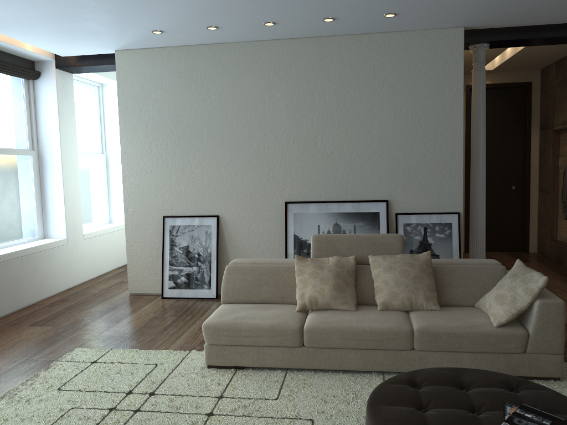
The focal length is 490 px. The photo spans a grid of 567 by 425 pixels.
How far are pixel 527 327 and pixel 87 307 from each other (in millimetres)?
4520

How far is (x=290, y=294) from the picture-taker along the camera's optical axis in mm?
4133

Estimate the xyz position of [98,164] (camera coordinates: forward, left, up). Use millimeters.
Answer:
(8017, 3015, 791)

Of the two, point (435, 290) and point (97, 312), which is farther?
point (97, 312)

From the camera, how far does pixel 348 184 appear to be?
564 cm

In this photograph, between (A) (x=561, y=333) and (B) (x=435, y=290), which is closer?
(A) (x=561, y=333)

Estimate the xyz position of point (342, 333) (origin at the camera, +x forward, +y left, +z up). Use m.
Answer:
(3.55, -0.43, -0.88)

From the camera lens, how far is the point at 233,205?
586cm

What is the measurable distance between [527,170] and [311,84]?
14.8 feet

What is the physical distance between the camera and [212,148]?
19.1ft

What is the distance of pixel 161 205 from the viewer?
6.00 m

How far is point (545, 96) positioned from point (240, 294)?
626 cm

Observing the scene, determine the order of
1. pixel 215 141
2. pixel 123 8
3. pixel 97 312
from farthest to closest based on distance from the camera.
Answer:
pixel 215 141 > pixel 97 312 > pixel 123 8

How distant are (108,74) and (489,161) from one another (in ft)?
20.9

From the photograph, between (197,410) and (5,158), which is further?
(5,158)

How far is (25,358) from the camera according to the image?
13.5 feet

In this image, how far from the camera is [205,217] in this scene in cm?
591

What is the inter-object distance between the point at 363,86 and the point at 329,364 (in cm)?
322

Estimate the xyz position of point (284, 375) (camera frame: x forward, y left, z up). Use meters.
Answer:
(3.59, -0.01, -1.19)

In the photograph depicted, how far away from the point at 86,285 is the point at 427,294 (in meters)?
4.82

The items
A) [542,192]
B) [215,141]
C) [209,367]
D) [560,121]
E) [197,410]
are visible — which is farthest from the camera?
[542,192]

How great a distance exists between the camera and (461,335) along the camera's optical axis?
3.43m

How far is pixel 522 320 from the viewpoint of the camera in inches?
139
